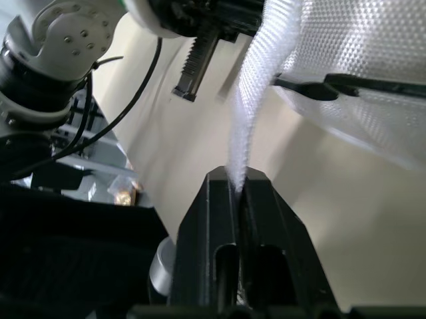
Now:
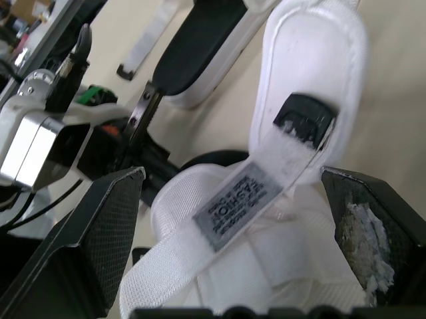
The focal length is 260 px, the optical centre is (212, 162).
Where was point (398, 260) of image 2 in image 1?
on the gripper
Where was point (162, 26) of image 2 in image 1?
out of view
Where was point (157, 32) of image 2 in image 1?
out of view
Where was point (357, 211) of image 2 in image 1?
on the gripper
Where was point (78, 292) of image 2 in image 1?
on the gripper
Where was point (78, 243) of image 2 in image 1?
on the gripper
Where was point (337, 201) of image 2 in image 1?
on the gripper
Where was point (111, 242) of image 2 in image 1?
on the gripper
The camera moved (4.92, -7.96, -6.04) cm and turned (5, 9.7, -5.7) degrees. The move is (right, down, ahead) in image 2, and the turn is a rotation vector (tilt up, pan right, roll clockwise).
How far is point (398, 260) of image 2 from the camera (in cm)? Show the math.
Same point in image 1: it moves with the camera, so can't triangulate
Depth by eye ≈ 6.2 cm
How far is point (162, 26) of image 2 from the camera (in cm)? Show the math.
Same point in image 1: out of view, so can't triangulate
Depth by eye ≈ 34.0 cm
